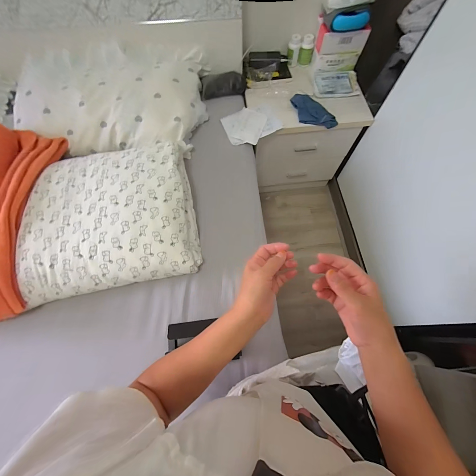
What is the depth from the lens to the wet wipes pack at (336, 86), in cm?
93.2
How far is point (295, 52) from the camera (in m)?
0.925
